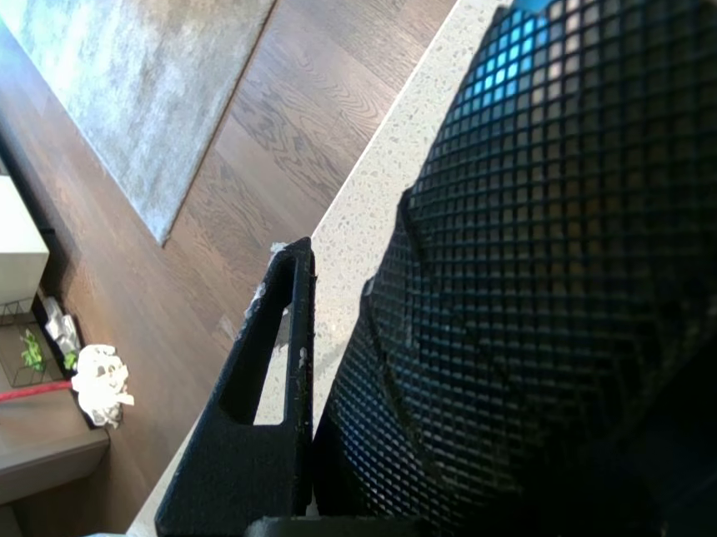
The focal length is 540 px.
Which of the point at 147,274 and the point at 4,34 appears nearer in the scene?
the point at 147,274

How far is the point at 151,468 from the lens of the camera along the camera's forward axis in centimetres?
220.3

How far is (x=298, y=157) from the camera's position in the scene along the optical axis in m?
1.617

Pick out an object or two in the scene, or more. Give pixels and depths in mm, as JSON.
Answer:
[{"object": "grey rug", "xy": [150, 74], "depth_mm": 2065}]

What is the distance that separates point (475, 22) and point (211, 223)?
162.7cm

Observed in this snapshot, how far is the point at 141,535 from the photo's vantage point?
0.588m

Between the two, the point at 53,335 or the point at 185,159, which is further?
the point at 53,335

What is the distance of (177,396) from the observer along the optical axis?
2.060m

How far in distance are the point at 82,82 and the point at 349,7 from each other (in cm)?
153.4

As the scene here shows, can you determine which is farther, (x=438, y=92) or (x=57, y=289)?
(x=57, y=289)

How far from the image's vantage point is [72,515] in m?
2.696

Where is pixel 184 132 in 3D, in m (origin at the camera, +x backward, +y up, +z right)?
(-1.946, 0.498, -0.639)

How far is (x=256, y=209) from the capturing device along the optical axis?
1729mm

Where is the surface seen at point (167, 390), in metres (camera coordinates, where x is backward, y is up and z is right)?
(-2.097, -0.486, -0.763)

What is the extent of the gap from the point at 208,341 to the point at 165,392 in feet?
1.230

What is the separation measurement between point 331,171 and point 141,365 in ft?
4.175

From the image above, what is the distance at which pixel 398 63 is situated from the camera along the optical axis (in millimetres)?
1402

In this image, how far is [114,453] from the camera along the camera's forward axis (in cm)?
238.6
